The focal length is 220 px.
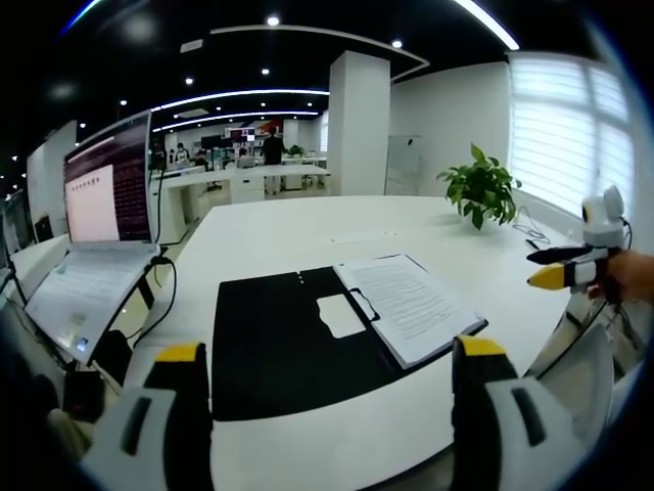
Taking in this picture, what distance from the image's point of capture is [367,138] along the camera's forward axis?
2.73 m

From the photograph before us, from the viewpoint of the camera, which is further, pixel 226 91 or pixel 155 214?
pixel 226 91

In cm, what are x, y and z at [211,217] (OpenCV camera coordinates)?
(-53.3, -12.3, 86.1)

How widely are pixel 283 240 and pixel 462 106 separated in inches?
121.58

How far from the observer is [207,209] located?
3.46 meters

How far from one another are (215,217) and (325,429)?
35.93 inches

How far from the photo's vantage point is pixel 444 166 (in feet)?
8.74

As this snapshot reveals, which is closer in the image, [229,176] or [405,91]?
[229,176]

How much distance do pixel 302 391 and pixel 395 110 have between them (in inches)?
175.28

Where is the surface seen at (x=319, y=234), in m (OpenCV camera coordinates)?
(-0.033, -0.033, 0.698)

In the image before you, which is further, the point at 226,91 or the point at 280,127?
the point at 280,127

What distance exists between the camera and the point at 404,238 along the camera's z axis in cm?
69.1

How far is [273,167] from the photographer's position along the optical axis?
3.10 metres

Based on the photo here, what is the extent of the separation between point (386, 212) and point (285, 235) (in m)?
0.52

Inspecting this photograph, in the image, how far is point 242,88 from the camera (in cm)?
368.3

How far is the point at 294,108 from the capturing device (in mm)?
5799

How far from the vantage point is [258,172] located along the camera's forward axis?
2.44 m
